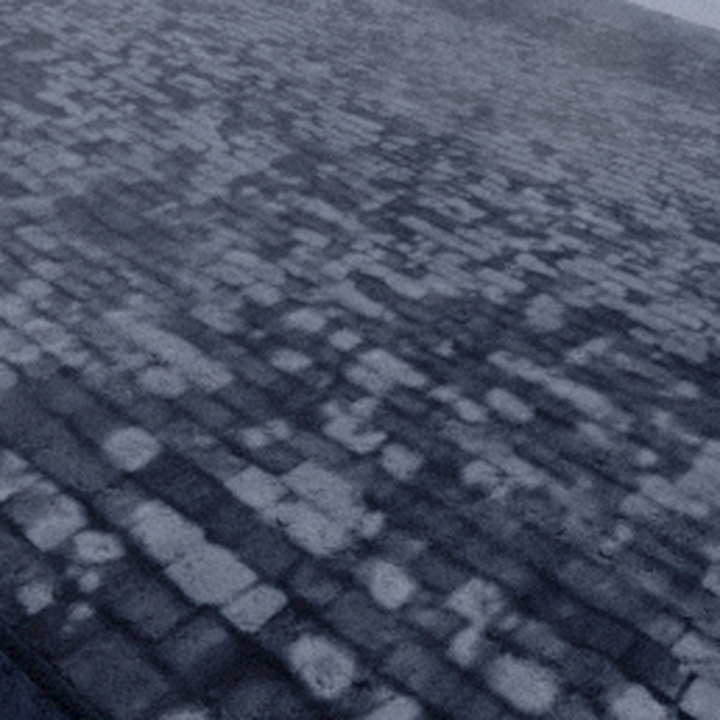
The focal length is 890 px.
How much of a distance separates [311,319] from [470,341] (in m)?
1.10

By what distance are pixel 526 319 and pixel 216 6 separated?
675cm

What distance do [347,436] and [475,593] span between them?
136 centimetres

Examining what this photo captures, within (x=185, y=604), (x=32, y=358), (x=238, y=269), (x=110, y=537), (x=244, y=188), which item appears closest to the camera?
(x=185, y=604)

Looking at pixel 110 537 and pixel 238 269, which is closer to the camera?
pixel 110 537

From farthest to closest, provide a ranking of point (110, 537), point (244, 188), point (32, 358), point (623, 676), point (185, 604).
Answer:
point (244, 188), point (32, 358), point (110, 537), point (185, 604), point (623, 676)

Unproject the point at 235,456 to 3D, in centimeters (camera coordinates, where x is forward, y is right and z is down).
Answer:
(530, -66, 57)

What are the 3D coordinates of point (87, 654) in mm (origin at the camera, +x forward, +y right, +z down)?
(4343, -1228, 1386)

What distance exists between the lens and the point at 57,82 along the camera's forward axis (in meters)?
9.56

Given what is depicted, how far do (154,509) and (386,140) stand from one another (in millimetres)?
4698

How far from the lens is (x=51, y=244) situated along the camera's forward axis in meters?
7.29

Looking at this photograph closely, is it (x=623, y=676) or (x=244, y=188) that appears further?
(x=244, y=188)

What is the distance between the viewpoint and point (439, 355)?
592 centimetres

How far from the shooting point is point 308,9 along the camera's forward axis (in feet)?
36.8

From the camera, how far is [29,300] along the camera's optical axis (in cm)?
670

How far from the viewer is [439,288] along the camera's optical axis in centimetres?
656

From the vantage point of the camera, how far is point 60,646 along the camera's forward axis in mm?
4395

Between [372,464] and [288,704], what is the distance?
1.53m

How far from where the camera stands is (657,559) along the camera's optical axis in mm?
4389

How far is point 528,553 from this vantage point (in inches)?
178

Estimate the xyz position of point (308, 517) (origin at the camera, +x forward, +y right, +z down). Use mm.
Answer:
(4878, -250, 859)

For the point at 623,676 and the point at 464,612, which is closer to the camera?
the point at 623,676

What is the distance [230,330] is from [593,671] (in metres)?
3.42
